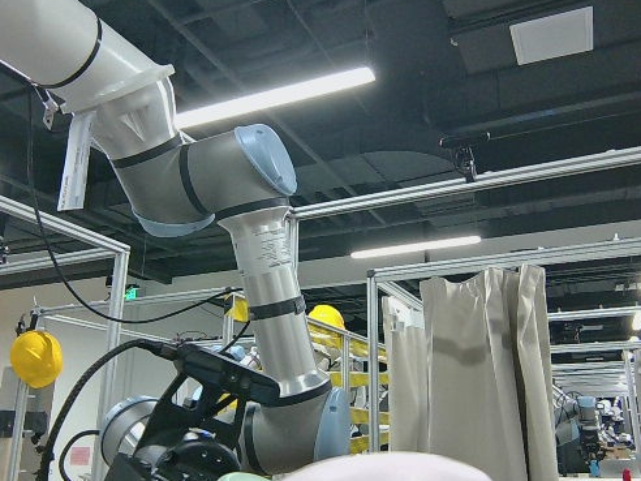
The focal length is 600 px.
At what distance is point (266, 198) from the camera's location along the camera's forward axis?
3.004 ft

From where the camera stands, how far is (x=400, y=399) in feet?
7.51

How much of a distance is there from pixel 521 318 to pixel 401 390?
2.039ft

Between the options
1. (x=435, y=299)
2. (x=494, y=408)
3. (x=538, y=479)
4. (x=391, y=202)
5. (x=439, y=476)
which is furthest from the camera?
(x=435, y=299)

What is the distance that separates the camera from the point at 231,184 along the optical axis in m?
0.90

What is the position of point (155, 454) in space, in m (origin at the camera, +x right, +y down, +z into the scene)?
(-0.145, 0.188, 0.529)

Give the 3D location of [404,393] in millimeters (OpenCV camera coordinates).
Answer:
(324, 587, 2300)

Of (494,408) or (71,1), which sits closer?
(71,1)

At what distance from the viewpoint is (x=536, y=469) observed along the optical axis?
1.74 metres

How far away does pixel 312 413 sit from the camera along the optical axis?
79.2 centimetres

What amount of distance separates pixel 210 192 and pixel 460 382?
1.36 metres

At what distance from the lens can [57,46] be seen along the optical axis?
0.75 meters

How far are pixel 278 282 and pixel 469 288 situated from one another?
1.31 meters

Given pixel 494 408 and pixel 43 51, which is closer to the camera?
pixel 43 51

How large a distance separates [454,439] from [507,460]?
7.83 inches

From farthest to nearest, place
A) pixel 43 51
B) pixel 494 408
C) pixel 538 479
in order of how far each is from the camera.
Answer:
pixel 494 408
pixel 538 479
pixel 43 51

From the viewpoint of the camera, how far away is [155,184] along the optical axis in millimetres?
904

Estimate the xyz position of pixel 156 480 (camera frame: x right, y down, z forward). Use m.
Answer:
(-0.124, 0.183, 0.458)

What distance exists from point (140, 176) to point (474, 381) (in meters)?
1.43

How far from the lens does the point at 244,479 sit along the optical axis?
1.469 feet

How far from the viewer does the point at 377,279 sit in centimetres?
221.2

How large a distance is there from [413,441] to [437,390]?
0.35 meters
